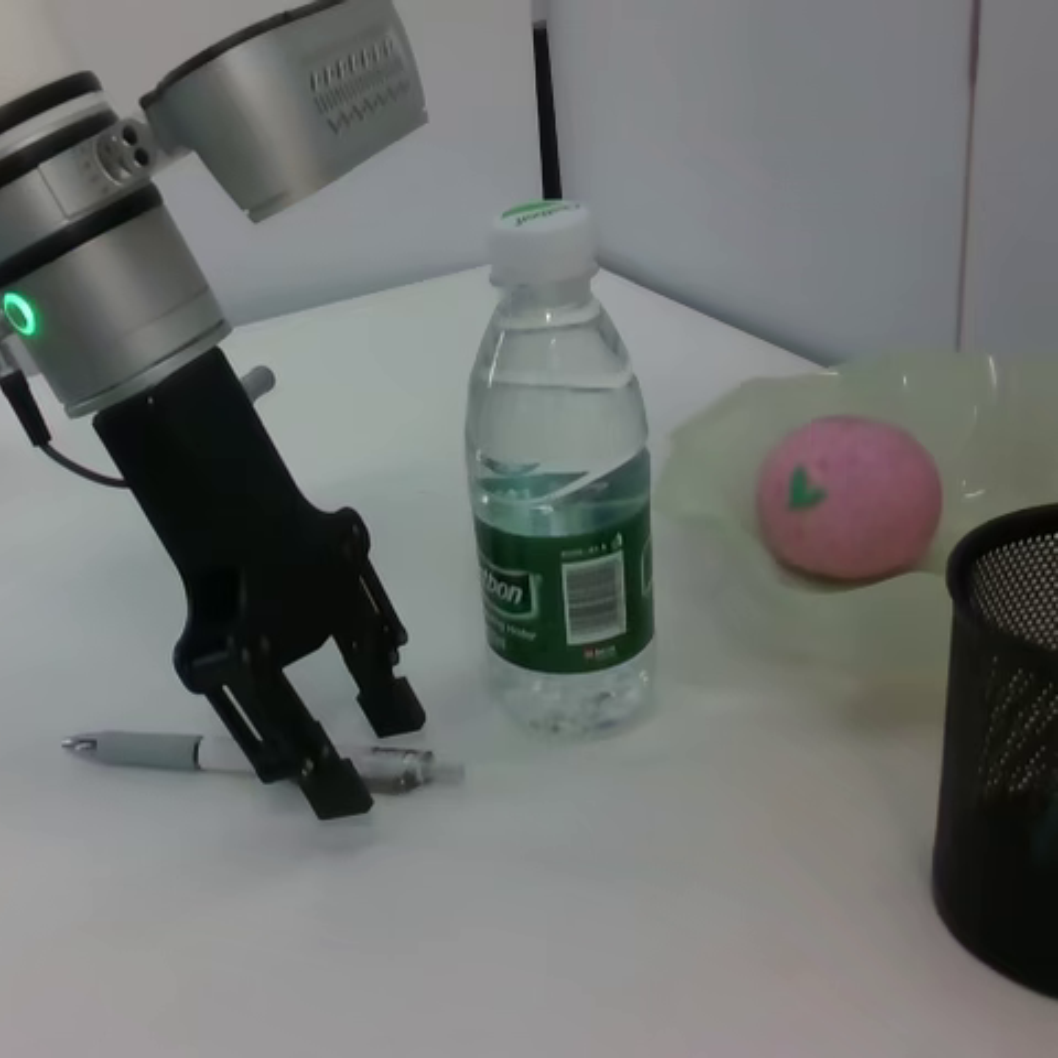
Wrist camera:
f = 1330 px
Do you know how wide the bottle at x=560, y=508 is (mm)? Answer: 59 mm
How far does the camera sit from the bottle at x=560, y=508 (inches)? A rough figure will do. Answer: 17 in
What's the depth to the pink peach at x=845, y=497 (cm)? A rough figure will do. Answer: 50 cm
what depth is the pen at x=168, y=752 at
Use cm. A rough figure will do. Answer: 48 cm
